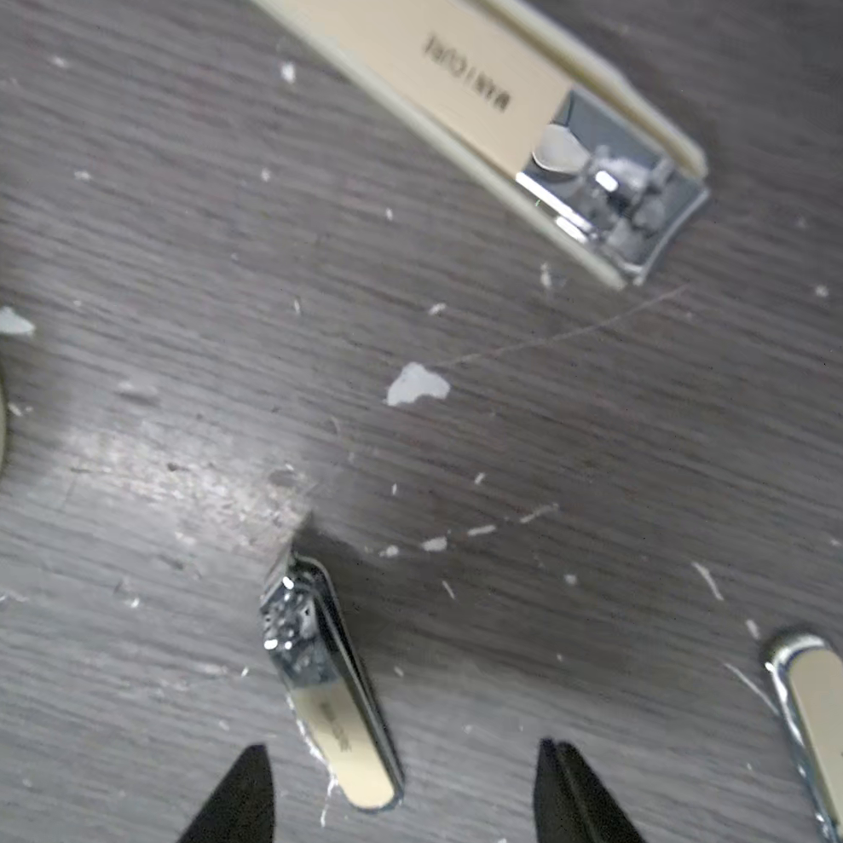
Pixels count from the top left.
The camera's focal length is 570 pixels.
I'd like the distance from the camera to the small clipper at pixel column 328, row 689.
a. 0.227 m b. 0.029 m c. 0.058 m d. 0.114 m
d
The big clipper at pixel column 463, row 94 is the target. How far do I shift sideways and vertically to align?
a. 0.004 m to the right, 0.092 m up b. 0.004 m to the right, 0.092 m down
a
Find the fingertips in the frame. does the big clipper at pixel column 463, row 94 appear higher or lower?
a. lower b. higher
b
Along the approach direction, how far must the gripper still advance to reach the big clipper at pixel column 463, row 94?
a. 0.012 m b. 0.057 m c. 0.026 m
c
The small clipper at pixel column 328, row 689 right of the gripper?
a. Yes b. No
b
